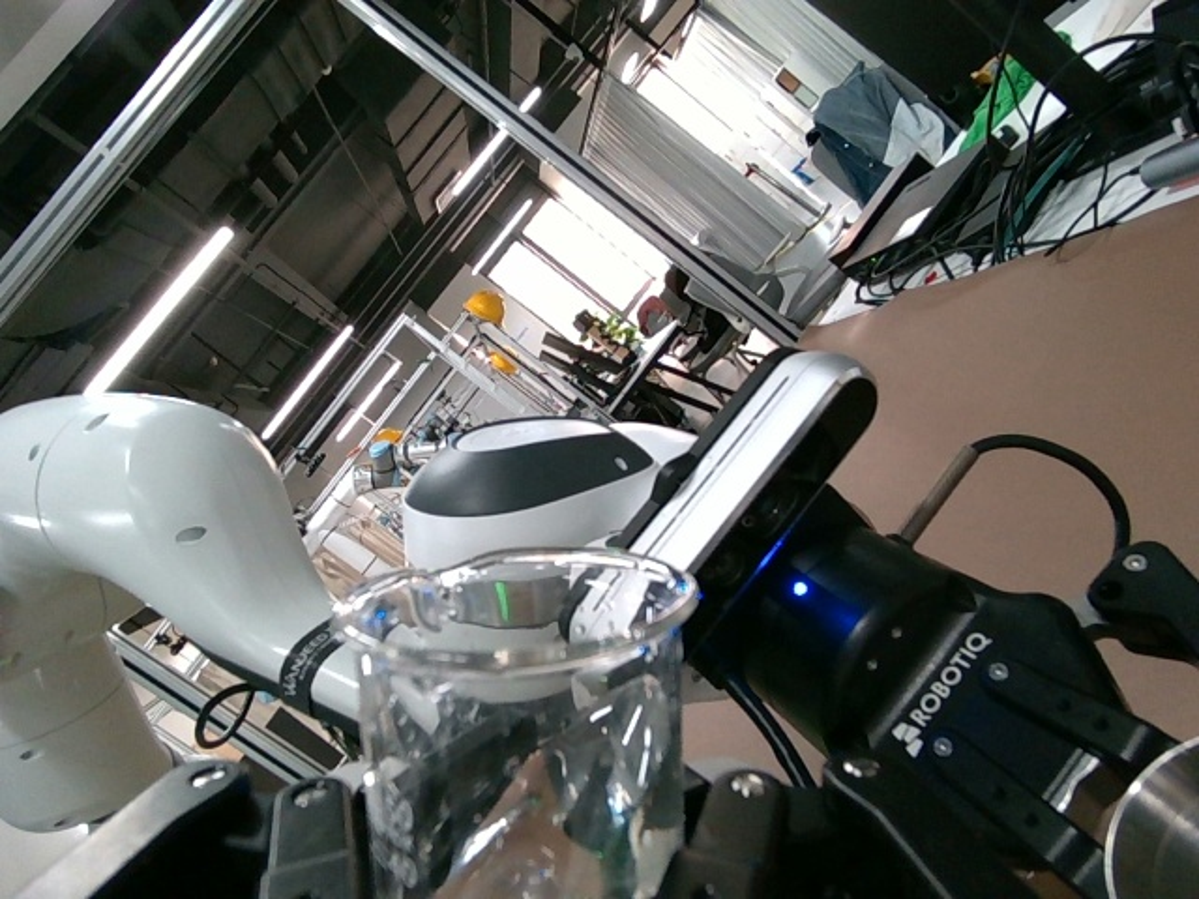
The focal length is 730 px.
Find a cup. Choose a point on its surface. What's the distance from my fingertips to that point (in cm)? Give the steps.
Where the fingertips would meet: at (555, 716), depth ≈ 16.4 cm
Cup: at (518, 710), depth ≈ 9.3 cm
Ahead = object depth − fingertip depth = 9.3 − 16.4 = -7.1 cm
Right of the fingertips ≈ 0.0 cm
Down from the fingertips ≈ -2.6 cm
Straight-line distance = √(ahead² + right² + down²) = √((-7.1)² + 0.0² + (-2.6)²) = 7.6 cm
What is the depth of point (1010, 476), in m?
0.554
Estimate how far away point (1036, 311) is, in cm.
68.3
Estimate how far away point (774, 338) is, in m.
1.365
